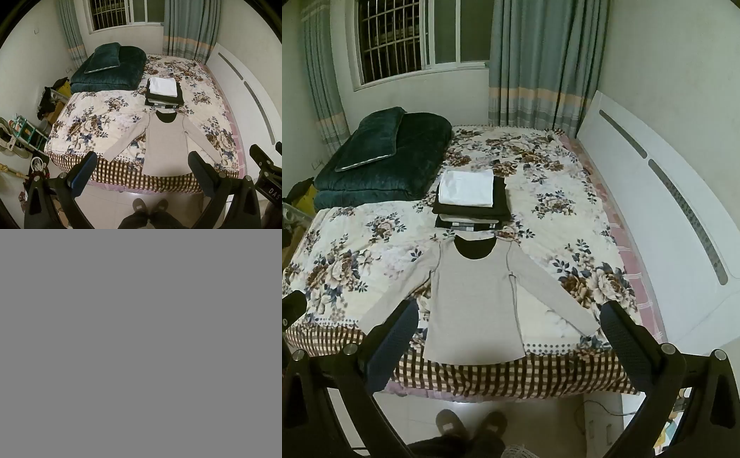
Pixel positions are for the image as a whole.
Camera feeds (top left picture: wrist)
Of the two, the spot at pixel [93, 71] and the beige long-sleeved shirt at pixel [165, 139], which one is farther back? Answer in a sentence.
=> The spot at pixel [93, 71] is the farther one.
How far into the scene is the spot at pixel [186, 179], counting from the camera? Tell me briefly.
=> Close to 0.537 metres.
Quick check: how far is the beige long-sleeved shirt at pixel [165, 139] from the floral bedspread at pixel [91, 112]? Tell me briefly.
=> Roughly 0.635 metres in a straight line.
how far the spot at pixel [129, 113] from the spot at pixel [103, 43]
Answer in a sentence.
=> The distance is about 1.579 metres.
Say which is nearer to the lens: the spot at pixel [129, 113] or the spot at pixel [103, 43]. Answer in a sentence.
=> The closer one is the spot at pixel [129, 113].
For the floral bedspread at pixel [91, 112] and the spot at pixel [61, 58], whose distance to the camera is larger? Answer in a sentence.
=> I'd go with the spot at pixel [61, 58].
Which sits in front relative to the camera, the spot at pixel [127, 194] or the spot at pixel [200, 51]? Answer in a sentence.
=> The spot at pixel [127, 194] is in front.
